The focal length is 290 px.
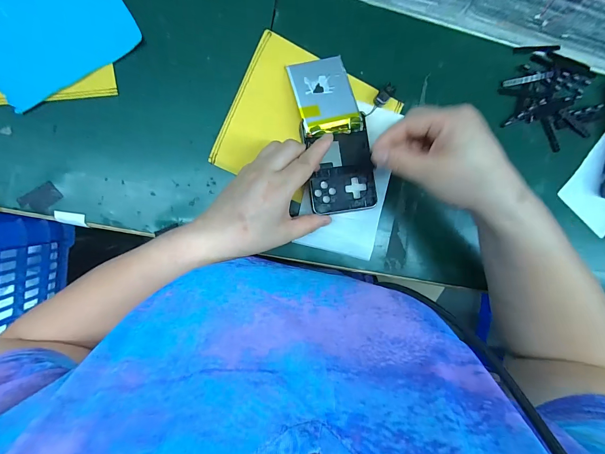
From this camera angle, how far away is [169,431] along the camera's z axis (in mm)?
140

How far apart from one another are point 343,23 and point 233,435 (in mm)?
386

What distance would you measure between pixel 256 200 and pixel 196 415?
0.163 metres

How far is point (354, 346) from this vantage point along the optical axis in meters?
0.207

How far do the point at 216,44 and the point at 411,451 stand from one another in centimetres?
37.9

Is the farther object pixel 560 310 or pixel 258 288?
pixel 560 310

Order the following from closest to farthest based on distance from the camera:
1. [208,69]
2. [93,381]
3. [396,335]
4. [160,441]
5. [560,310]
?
[160,441]
[93,381]
[396,335]
[560,310]
[208,69]

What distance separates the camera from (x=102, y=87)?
0.983 ft

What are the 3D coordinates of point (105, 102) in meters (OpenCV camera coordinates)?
(-0.203, -0.128, 0.301)

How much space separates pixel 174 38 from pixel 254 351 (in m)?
0.320

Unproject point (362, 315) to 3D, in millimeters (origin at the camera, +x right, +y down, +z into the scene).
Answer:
(47, 70, 231)

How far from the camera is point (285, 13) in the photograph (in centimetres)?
31.9

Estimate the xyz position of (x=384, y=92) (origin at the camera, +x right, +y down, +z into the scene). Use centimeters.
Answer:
(9.0, -14.7, 32.1)

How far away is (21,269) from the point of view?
0.403 m

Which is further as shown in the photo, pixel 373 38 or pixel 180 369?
pixel 373 38

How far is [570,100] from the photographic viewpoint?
14.21 inches

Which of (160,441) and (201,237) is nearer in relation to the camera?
(160,441)

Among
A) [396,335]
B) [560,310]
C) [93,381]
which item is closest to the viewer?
[93,381]

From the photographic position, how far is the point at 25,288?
0.412 m

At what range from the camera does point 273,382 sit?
17.1cm

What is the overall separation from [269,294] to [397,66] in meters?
0.295

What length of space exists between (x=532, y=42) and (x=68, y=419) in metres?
0.546

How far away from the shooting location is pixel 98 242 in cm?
58.5
